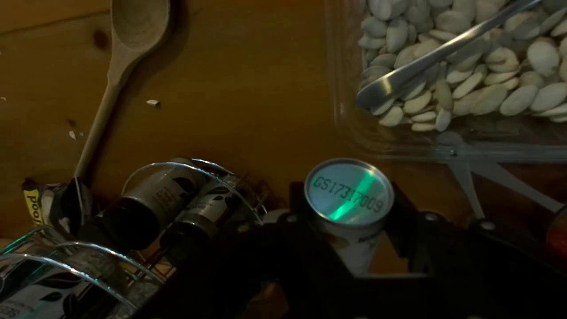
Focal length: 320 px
Looking at the bottle at x=349, y=192 and the surface at x=358, y=51, what sits nearer the lens is the bottle at x=349, y=192.
The image puts the surface at x=29, y=147 at a depth of 42.5 centimetres.
The z-distance from the camera to the surface at x=262, y=80 is 27.7 centimetres.
The surface at x=425, y=268 is at a depth of 10.1 centimetres.
Measured from the camera, the farther of the surface at x=302, y=83 and the surface at x=10, y=22 is the surface at x=10, y=22.
The Euclidean distance from the surface at x=425, y=268 to the bottle at x=349, y=192 measures 4.9 centimetres.
The z-distance from the camera to the surface at x=98, y=134 is 36.1 centimetres.
